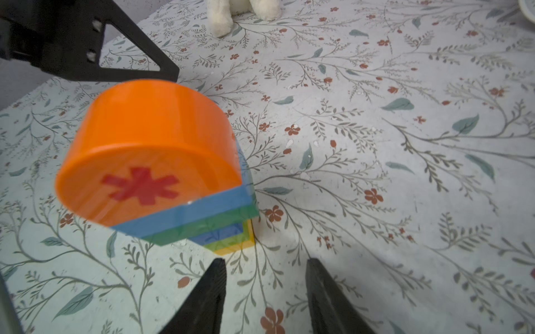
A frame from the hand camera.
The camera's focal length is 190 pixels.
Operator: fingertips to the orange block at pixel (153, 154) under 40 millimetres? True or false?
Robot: False
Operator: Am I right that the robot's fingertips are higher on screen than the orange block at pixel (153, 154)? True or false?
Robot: False
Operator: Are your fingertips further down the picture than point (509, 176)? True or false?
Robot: True
